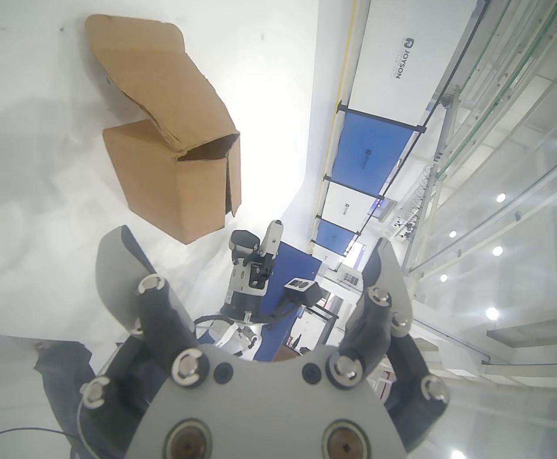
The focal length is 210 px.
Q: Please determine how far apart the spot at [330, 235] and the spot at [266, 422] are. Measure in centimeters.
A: 547.2 centimeters.
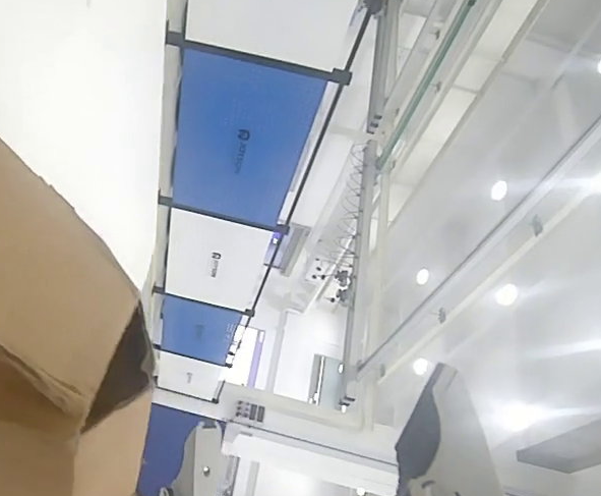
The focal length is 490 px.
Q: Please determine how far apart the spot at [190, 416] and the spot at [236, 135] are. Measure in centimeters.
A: 312.0 centimeters.
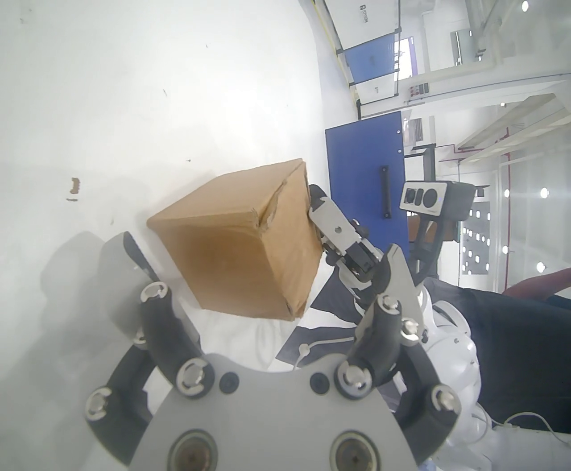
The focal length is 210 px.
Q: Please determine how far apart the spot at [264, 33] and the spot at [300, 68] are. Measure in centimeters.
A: 13.5 centimeters.
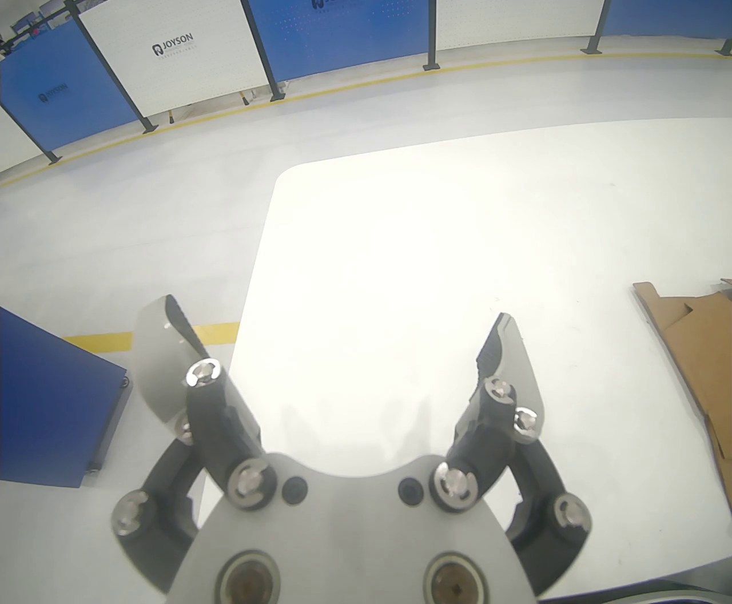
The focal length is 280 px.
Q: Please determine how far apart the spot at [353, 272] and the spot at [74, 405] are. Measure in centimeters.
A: 122.1 centimeters.
